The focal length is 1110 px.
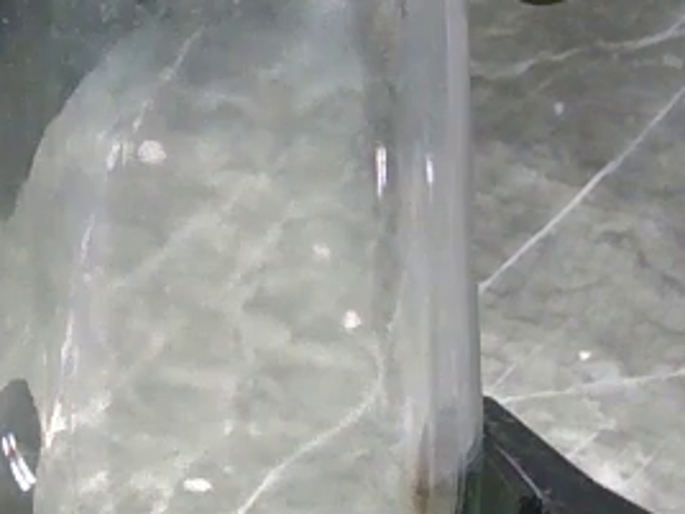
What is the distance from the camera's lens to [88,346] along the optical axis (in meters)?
0.110

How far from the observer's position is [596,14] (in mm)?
499

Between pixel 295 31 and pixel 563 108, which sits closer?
pixel 295 31

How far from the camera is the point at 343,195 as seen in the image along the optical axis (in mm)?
115

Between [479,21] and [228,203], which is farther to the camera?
[479,21]

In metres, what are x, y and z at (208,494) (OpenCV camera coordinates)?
(-0.013, 0.023, 0.107)

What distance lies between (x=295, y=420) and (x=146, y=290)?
2.0 cm

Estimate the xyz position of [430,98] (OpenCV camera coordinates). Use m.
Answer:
(0.009, -0.017, 0.121)

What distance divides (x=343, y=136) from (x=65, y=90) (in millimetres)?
29

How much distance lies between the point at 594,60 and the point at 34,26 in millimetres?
408

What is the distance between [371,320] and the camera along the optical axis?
113 millimetres

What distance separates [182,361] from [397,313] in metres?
0.022

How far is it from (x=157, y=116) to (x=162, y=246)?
14 millimetres

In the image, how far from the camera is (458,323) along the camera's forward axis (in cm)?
12.0

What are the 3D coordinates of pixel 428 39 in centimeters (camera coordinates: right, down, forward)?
(0.9, -2.4, 12.2)

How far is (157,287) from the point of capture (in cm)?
11.1

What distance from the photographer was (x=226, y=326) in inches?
4.37

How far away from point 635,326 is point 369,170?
14.55 inches

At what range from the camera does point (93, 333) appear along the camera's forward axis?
11.0 cm

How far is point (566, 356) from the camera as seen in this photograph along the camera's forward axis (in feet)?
1.514
